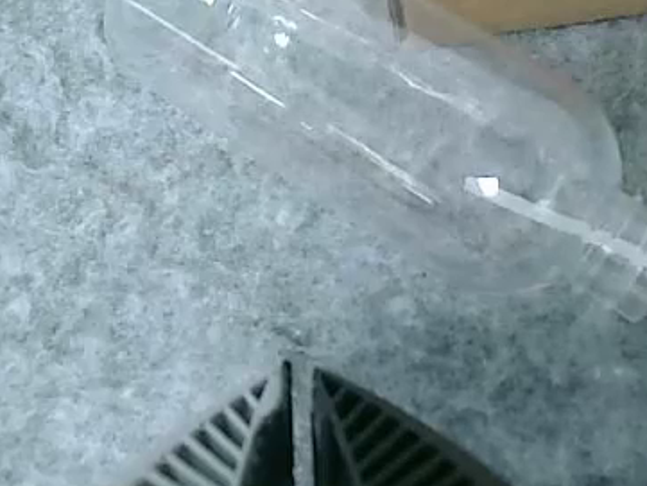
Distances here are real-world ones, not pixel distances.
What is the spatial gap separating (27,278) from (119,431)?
0.036 m

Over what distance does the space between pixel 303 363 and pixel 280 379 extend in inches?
0.96

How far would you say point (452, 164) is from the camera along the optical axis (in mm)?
146

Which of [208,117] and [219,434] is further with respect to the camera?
[208,117]

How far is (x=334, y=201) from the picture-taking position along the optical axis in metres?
0.156

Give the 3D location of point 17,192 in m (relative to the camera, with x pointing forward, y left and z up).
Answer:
(0.171, 0.062, 0.010)

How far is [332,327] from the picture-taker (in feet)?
0.507

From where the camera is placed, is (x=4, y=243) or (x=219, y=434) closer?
(x=219, y=434)

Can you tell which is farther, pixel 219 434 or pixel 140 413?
pixel 140 413

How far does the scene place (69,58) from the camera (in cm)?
17.8

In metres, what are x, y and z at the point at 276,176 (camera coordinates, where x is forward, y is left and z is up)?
(0.162, 0.009, 0.013)

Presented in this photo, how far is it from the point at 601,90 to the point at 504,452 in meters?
0.074

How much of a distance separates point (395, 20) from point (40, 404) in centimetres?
9.9

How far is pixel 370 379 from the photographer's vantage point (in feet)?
0.498

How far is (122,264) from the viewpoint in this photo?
0.533 ft

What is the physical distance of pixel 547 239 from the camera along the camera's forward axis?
0.144m

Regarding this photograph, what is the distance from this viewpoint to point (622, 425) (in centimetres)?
14.1
